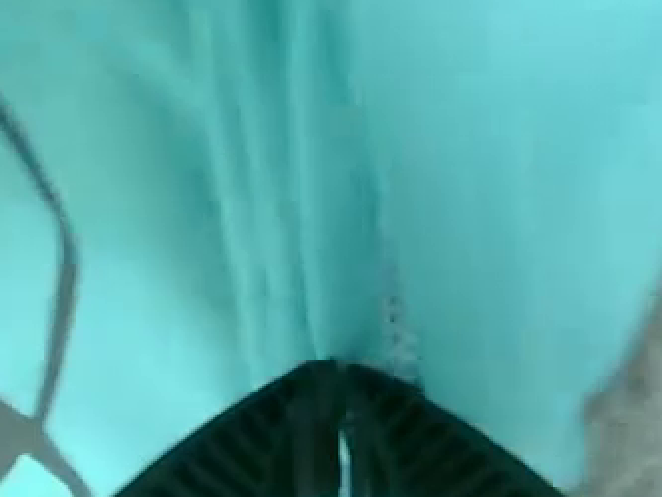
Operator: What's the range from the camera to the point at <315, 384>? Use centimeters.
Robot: 12.6
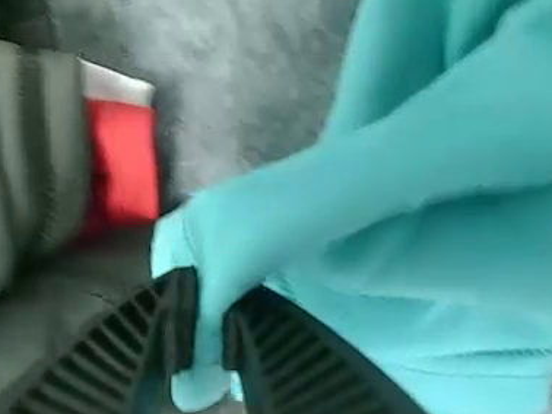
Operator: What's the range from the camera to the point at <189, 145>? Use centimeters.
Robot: 21.3
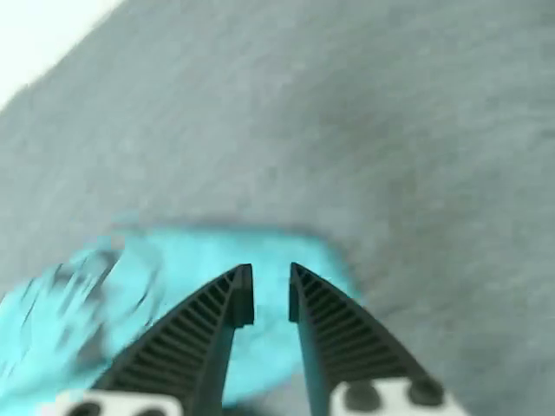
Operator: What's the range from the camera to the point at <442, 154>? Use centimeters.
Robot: 27.6
